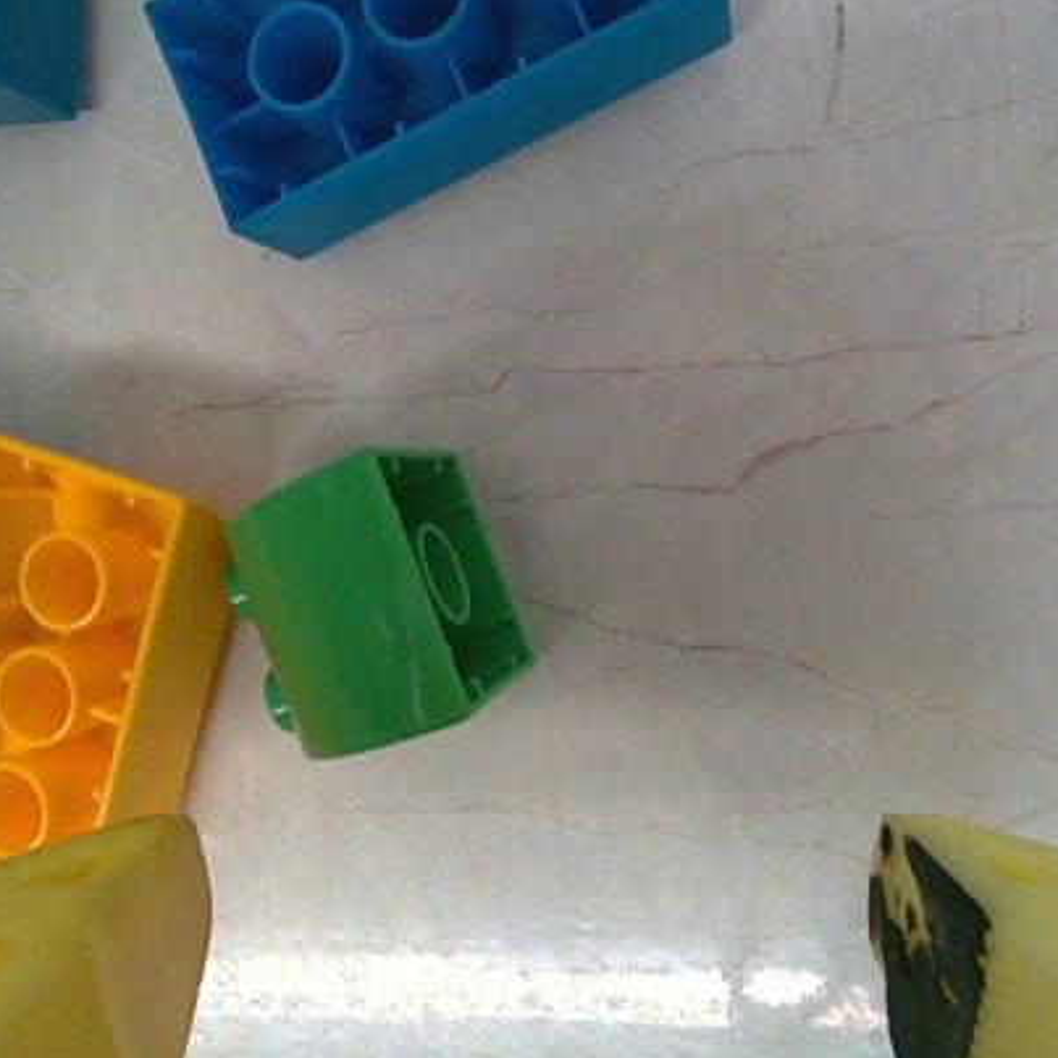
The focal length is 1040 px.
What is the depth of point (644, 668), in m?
0.136
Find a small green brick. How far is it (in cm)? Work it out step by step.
Location: (381, 597)
Edge pixels: (320, 467), (421, 734)
Size in the image = sqrt((421 - 320)^2 + (734 - 467)^2) = 285 px
True size ≈ 3.1 cm
Distance = focal length * true size / size in the image = 1040 * 3.1 / 285 = 11.3 cm
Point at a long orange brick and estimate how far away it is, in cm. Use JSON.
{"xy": [48, 662], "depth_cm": 13.5}
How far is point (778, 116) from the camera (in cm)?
13.1
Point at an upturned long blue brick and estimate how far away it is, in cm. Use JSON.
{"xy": [442, 32], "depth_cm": 11.7}
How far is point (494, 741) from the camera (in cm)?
14.1
